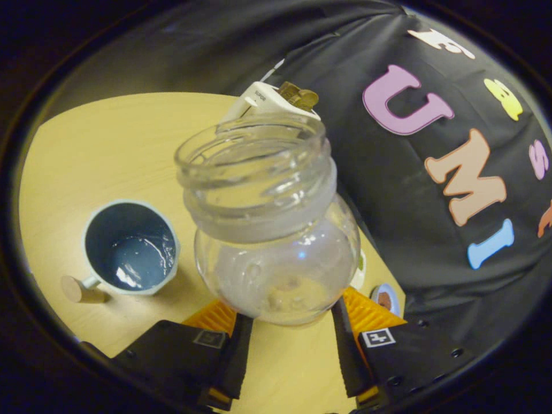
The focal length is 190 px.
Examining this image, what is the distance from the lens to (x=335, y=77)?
2.039 ft

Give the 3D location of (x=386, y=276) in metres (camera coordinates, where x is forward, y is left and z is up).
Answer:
(0.489, -0.346, -0.253)

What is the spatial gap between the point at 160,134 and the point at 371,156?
2.341ft

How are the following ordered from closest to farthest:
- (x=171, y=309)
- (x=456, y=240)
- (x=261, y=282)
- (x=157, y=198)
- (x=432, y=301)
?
(x=261, y=282), (x=171, y=309), (x=157, y=198), (x=456, y=240), (x=432, y=301)

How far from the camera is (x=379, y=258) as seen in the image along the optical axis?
518mm

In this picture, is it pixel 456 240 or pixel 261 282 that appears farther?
pixel 456 240

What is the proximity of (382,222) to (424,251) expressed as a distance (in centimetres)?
25.9

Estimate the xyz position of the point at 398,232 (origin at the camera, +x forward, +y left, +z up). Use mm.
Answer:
(670, -515, -118)

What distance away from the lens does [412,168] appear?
0.576m

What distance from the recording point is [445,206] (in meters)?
0.526

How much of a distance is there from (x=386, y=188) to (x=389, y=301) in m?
0.489

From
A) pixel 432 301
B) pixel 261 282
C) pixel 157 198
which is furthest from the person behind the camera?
pixel 432 301

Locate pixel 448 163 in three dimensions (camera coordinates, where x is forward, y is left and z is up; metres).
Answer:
(0.475, -0.649, 0.208)

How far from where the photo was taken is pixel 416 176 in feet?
1.892

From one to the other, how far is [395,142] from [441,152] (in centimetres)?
20.1

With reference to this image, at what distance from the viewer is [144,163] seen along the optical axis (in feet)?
0.891

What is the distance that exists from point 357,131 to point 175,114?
654 millimetres

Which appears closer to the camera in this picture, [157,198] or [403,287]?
[157,198]

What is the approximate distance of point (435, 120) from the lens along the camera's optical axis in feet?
1.491

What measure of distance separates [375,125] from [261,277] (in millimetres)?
782

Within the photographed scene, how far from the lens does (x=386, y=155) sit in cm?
62.5

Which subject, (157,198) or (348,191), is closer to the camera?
(157,198)

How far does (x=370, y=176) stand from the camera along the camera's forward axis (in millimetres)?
687
